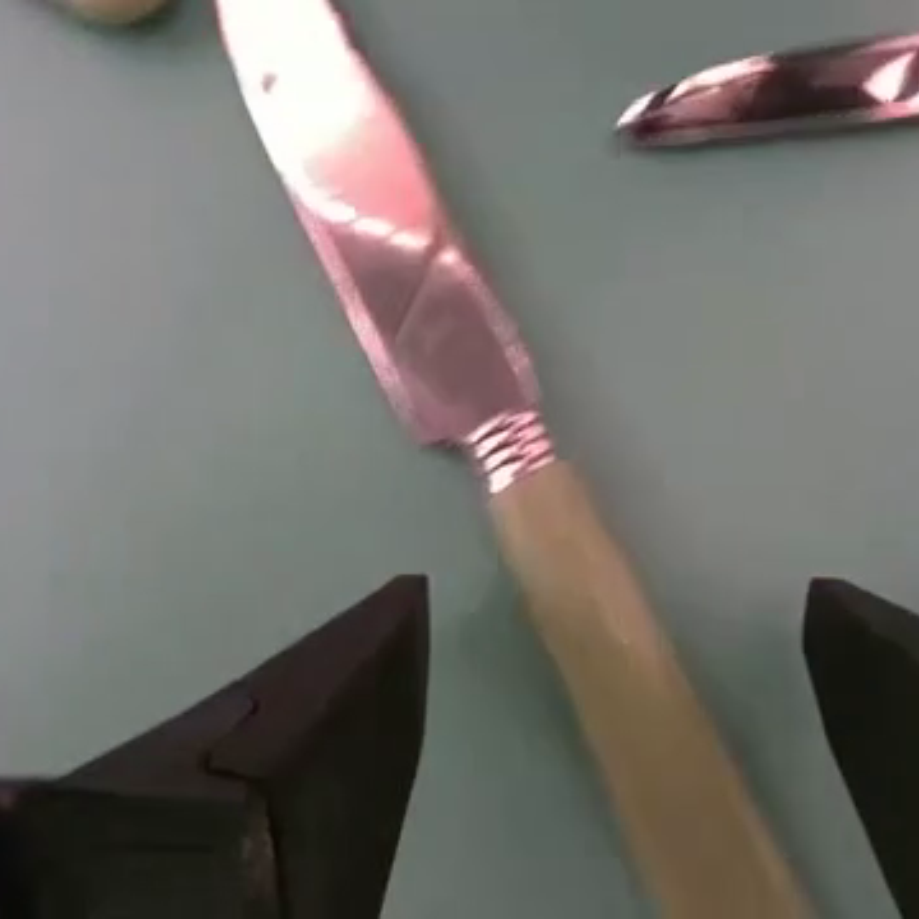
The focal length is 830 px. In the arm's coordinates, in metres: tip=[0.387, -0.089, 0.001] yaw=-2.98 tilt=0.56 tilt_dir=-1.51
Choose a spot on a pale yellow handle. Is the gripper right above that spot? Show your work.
Pale yellow handle: pixel (718, 876)
Going straight down, the gripper lands at: (622, 611)
Gap right in the image ≈ 0.012 m
Gap up in the image ≈ -0.032 m
Image right, in the arm's axes = (cos(yaw), sin(yaw)) = (cos(-2.98), sin(-2.98)) = (-0.987, -0.161)
Image up, in the arm's axes = (-sin(yaw), cos(yaw)) = (0.161, -0.987)
Move = gap right × image right + gap up × image up = 0.012 × (-0.987, -0.161) + (-0.032) × (0.161, -0.987) = (-0.017, 0.030) m
Target = tip + move = (0.387, -0.089) + (-0.017, 0.030) = (0.370, -0.059) m
Length of the move = √((-0.017)² + 0.030²) = 0.034 m
Lined up (within 0.02 m)? 0.034 ≥ 0.02, so no
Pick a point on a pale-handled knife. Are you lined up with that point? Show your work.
Pale-handled knife: pixel (432, 328)
Going straight down, the gripper lands at: (622, 611)
Gap right in the image ≈ -0.026 m
Gap up in the image ≈ 0.040 m
Image right, in the arm's axes = (cos(yaw), sin(yaw)) = (cos(-2.98), sin(-2.98)) = (-0.987, -0.161)
Image up, in the arm's axes = (-sin(yaw), cos(yaw)) = (0.161, -0.987)
Move = gap right × image right + gap up × image up = -0.026 × (-0.987, -0.161) + 0.040 × (0.161, -0.987) = (0.032, -0.035) m
Target = tip + move = (0.387, -0.089) + (0.032, -0.035) = (0.419, -0.124) m
Length of the move = √(0.032² + (-0.035)²) = 0.047 m
Lined up (within 0.02 m)? 0.047 ≥ 0.02, so no
